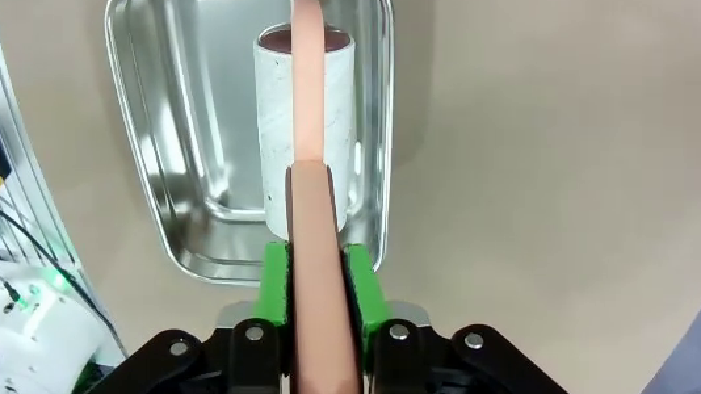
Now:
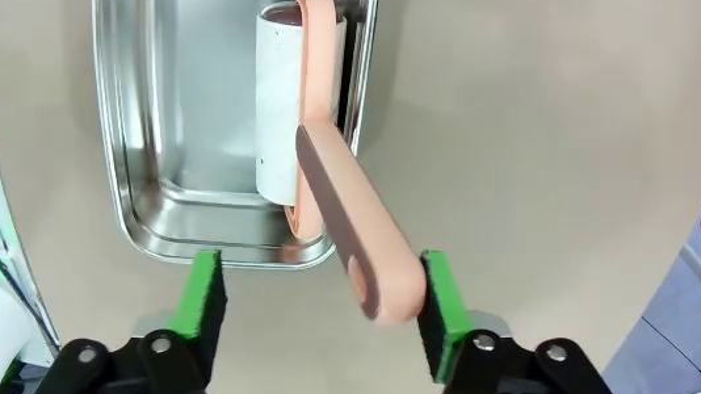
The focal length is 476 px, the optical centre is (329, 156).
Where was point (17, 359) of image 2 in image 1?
[91, 362]
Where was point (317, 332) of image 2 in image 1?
hidden
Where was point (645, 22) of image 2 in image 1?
[690, 2]
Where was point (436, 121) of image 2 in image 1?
[476, 124]
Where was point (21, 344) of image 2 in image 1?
[94, 348]
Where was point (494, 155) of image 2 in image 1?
[540, 153]
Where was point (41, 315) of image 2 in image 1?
[110, 322]
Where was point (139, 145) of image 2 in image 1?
[180, 169]
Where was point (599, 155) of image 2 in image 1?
[651, 145]
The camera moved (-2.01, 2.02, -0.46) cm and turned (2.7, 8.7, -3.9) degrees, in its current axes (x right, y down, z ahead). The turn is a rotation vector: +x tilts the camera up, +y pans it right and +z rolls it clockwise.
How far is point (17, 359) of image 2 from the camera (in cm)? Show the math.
In image 1: (91, 362)
Lens distortion: too large to triangulate
Depth: about 59.0 cm
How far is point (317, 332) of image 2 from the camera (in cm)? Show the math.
In image 1: hidden, so can't triangulate
Depth: about 38.0 cm
